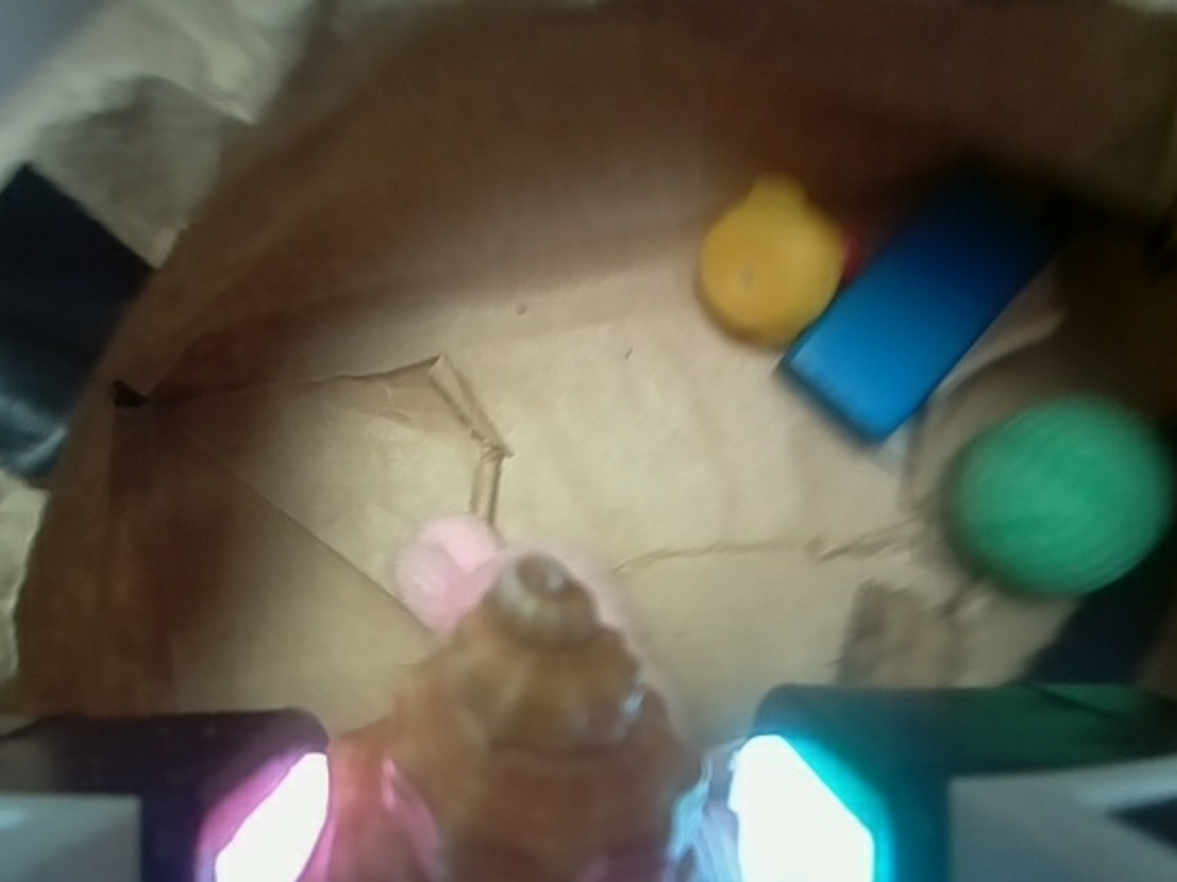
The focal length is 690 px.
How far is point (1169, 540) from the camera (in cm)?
14.5
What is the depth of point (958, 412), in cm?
16.1
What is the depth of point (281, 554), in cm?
17.6
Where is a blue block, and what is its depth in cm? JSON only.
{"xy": [933, 291], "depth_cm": 15.6}
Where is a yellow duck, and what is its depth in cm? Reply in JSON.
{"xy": [770, 262], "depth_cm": 15.9}
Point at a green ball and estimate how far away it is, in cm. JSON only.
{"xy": [1063, 492], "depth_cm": 13.5}
